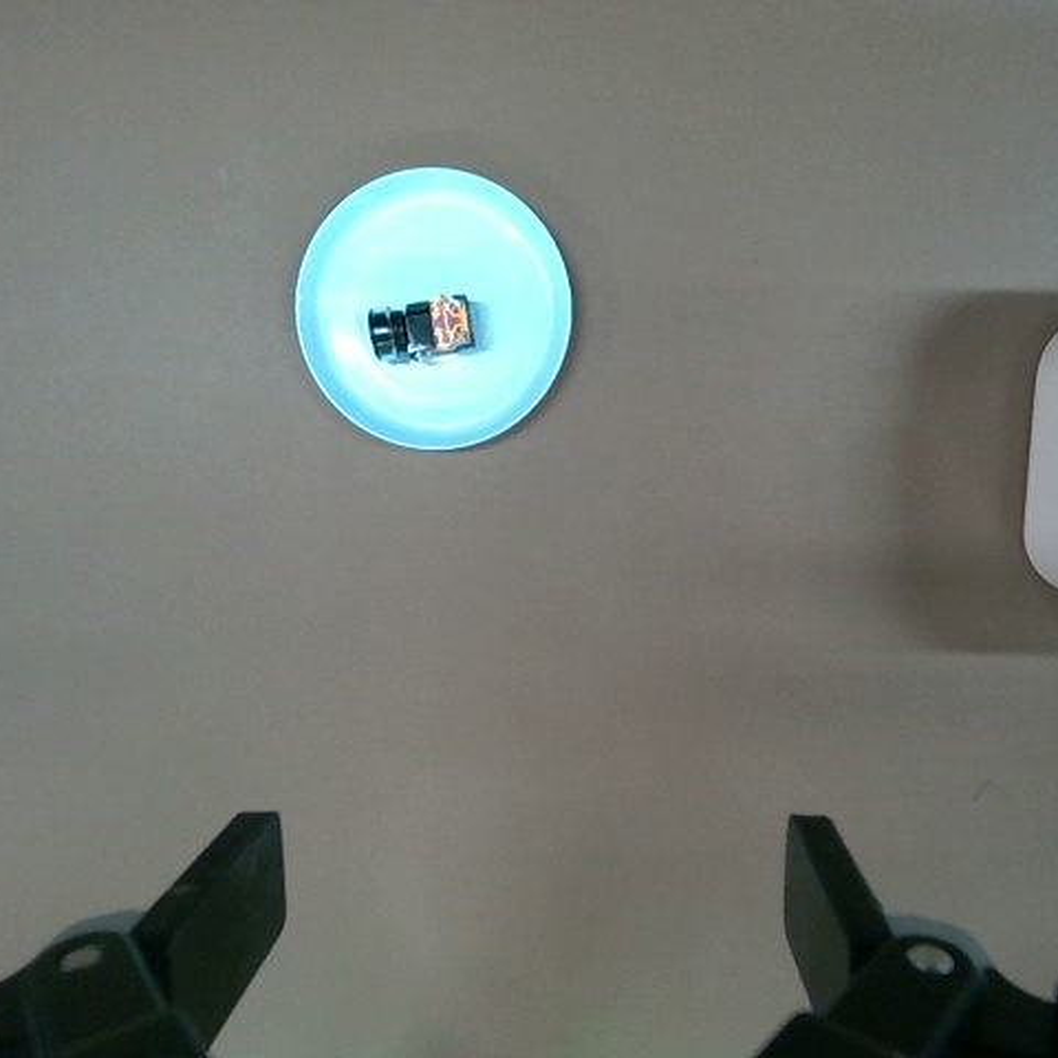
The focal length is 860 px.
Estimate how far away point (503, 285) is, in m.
0.581
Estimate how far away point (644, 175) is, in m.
0.580
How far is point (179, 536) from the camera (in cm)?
60.8
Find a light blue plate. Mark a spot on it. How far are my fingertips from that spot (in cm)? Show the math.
Where the fingertips would meet: pixel (535, 861), depth ≈ 16.4 cm
Light blue plate: pixel (422, 232), depth ≈ 57.6 cm
Ahead = object depth − fingertip depth = 57.6 − 16.4 = 41.2 cm
Right of the fingertips ≈ -10.2 cm
Down from the fingertips ≈ -26.9 cm
Distance = √(ahead² + right² + down²) = √(41.2² + (-10.2)² + (-26.9)²) = 50.3 cm
